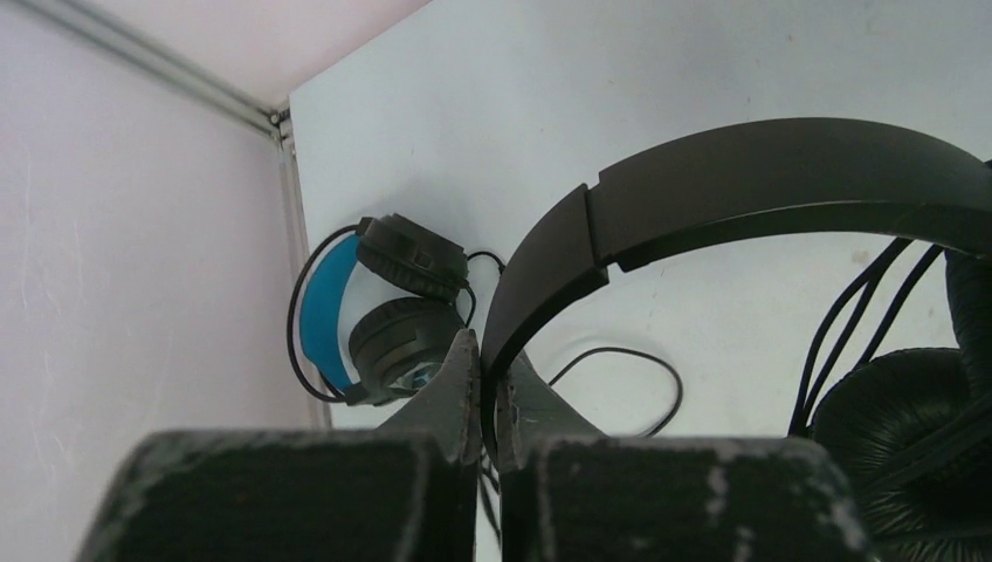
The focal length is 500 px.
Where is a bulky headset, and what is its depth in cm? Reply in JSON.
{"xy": [783, 176], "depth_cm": 7.8}
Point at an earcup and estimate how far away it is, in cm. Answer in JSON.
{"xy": [384, 266], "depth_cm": 41.6}
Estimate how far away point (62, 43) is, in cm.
48.8
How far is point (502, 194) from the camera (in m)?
0.492
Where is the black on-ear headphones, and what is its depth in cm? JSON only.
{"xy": [401, 338], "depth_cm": 39.7}
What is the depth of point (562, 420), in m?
0.083
